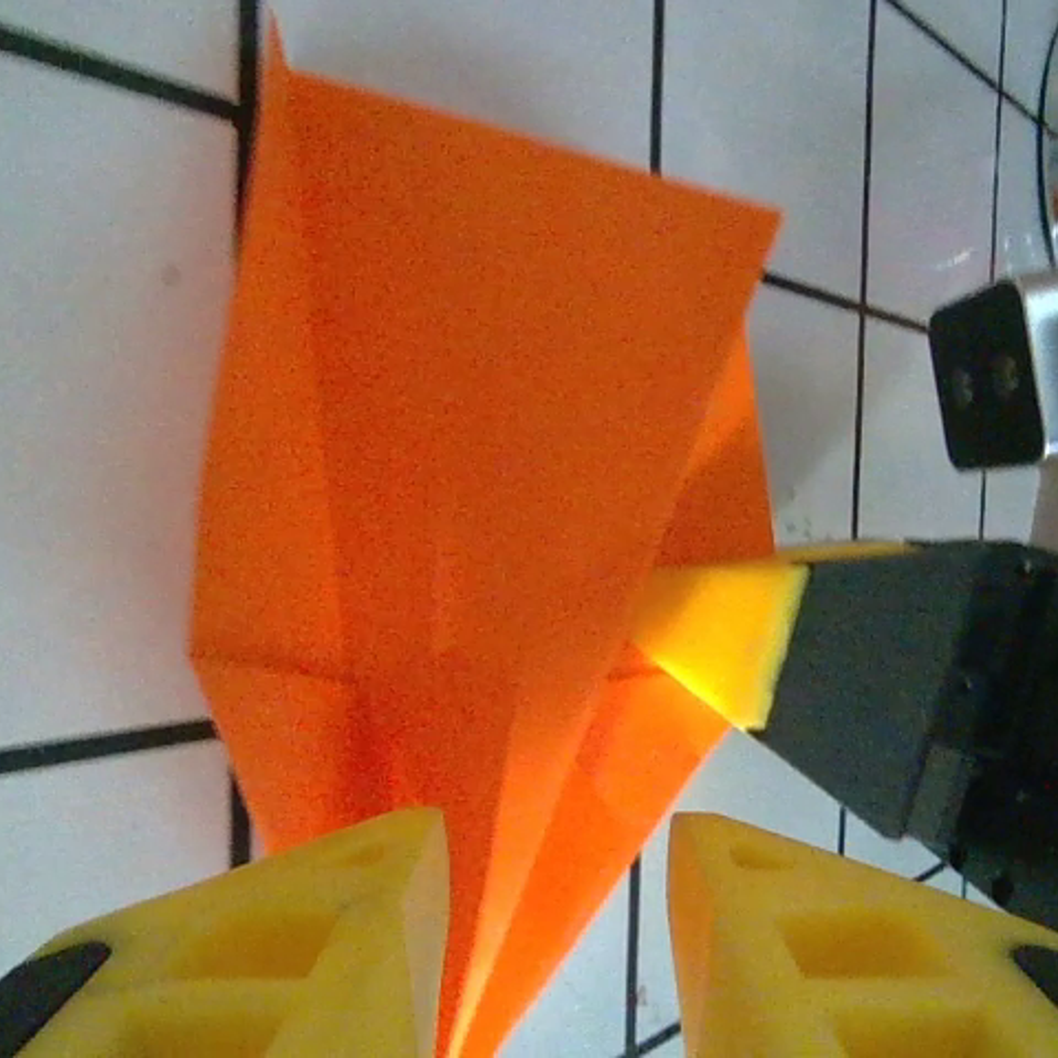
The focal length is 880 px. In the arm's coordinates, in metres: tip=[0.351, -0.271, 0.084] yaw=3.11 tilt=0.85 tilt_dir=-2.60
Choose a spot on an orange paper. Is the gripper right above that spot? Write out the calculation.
Orange paper: pixel (486, 417)
Going straight down, the gripper lands at: (263, 730)
Offset right in the picture ≈ 0.024 m
Offset up in the picture ≈ 0.051 m
Picture right, in the arm's axes = (cos(yaw), sin(yaw)) = (cos(3.11), sin(3.11)) = (-1.000, 0.032)
Picture up, in the arm's axes = (-sin(yaw), cos(yaw)) = (-0.032, -1.000)
Move = offset right · picture right + offset up · picture up = 0.024 · (-1.000, 0.032) + 0.051 · (-0.032, -1.000) = (-0.026, -0.050) m
New position = tip + move = (0.351, -0.271) + (-0.026, -0.050) = (0.325, -0.321) m
Distance to move = √((-0.026)² + (-0.050)²) = 0.056 m
Lined up (within 0.02 m)? 0.056 ≥ 0.02, so no
